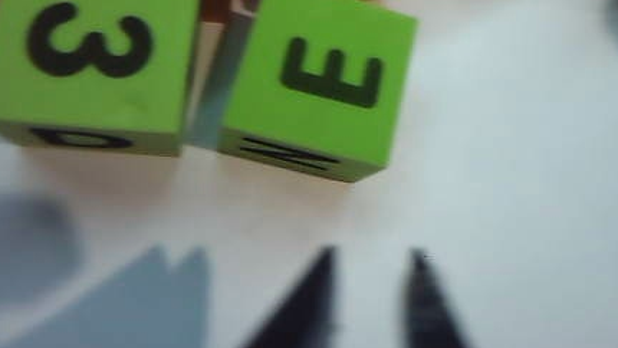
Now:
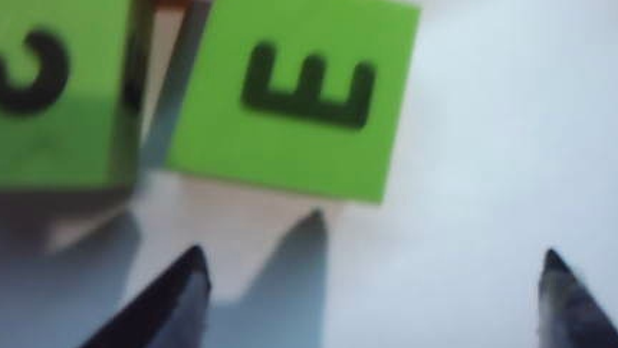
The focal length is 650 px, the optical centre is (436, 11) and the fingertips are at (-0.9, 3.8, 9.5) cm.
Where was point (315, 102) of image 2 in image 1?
[336, 84]
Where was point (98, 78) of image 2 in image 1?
[173, 55]
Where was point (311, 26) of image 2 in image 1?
[333, 28]
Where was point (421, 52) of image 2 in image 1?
[419, 60]
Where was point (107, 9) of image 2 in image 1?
[180, 5]
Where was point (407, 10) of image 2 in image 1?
[408, 20]
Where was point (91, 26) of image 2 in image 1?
[168, 17]
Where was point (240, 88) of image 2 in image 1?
[279, 70]
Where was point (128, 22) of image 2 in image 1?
[196, 16]
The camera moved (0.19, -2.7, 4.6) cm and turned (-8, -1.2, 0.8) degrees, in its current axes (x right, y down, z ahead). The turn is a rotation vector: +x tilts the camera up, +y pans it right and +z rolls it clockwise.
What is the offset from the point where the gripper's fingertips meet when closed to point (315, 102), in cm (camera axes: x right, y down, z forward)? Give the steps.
In image 1: (336, 84)
Lens distortion: small
With the camera's turn undone = (336, 84) rotated by (8, 1.2, -0.8) degrees = (351, -6)
Shift in y = -6 − 102 = -108 px
Pixels from centre = -6 − 11 = -17 px
Depth = (focal length × move down − pixels from centre × move ahead) / shift = (650 × (-2.7) − (-17) × 4.6) / (-108) = (-1755 − (-78.2)) / (-108) = -1676.8 / (-108) = 15.5 cm
Right of the camera = (x − centre x) × depth / focal length = (315 − 436) × 15.5 / 650 = -2.9 cm
Down from the camera = (y − centre y) × depth / focal length = (102 − 11) × 15.5 / 650 = 2.2 cm
From the fingertips = (right, down, depth) − fingertips = (-2.9, 2.2, 15.5) − (-0.9, 3.8, 9.5) = (-2.0, -1.6, 6.0) cm
Between the fingers? no
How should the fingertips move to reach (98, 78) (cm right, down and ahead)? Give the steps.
In image 1: (173, 55)
Lens distortion: small
With the camera's turn undone = (173, 55) rotated by (8, 1.2, -0.8) degrees = (189, -32)
Shift in y = -32 − 78 = -110 px
Pixels from centre = -32 − 11 = -43 px
Depth = (focal length × move down − pixels from centre × move ahead) / shift = (650 × (-2.7) − (-43) × 4.6) / (-110) = (-1755 − (-197.8)) / (-110) = -1557.2 / (-110) = 14.2 cm
Right of the camera = (x − centre x) × depth / focal length = (98 − 436) × 14.2 / 650 = -7.4 cm
Down from the camera = (y − centre y) × depth / focal length = (78 − 11) × 14.2 / 650 = 1.5 cm
From the fingertips = (right, down, depth) − fingertips = (-7.4, 1.5, 14.2) − (-0.9, 3.8, 9.5) = (-6.5, -2.3, 4.7) cm
Between the fingers? no
